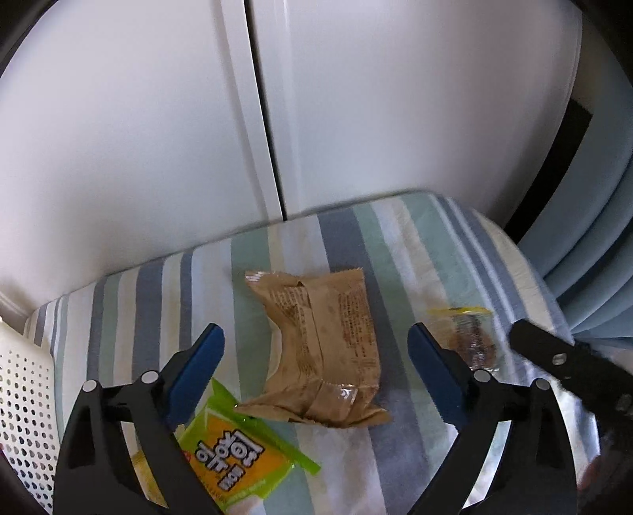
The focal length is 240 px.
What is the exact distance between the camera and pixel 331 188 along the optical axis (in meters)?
0.215

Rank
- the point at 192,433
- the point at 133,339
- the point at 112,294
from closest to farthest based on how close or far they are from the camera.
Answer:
the point at 192,433, the point at 133,339, the point at 112,294

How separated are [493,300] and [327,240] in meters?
0.149

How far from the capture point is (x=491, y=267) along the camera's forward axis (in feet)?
0.573

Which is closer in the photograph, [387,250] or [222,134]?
[222,134]

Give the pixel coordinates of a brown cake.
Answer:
(471, 341)

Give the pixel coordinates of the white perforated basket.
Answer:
(20, 396)

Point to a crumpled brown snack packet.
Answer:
[328,349]

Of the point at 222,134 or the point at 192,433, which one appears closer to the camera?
the point at 192,433

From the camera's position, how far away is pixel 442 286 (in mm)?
170

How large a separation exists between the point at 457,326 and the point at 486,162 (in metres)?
0.224

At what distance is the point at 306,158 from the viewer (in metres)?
0.183

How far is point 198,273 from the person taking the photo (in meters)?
0.184

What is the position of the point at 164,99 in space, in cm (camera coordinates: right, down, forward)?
(-9.4, -10.1, 10.7)

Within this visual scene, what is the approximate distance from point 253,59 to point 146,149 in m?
0.094

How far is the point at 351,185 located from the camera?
8.60 inches

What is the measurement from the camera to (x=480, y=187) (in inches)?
10.72

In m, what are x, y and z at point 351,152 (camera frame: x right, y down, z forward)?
(0.031, -0.090, 0.188)

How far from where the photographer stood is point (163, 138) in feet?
0.420

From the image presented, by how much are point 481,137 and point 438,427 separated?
27.8 cm
